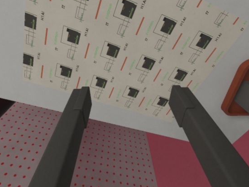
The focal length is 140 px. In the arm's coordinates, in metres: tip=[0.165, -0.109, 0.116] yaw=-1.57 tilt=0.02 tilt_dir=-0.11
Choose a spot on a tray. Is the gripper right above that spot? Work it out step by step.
Tray: at (242, 73)
Going straight down, the gripper lands at: (124, 51)
Offset right in the picture: about 0.190 m
Offset up in the picture: about -0.037 m
Picture right, in the arm's axes = (cos(yaw), sin(yaw)) = (cos(-1.57), sin(-1.57)) = (0.001, -1.000)
Picture up, in the arm's axes = (-sin(yaw), cos(yaw)) = (1.000, 0.001)
Move = offset right * picture right + offset up * picture up = 0.190 * (0.001, -1.000) + (-0.037) * (1.000, 0.001) = (-0.037, -0.190) m
Target = tip + move = (0.165, -0.109) + (-0.037, -0.190) = (0.128, -0.299) m
Length of the move = sqrt((-0.037)^2 + (-0.190)^2) = 0.194 m
Lined up (within 0.02 m)? 0.194 >= 0.02, so no
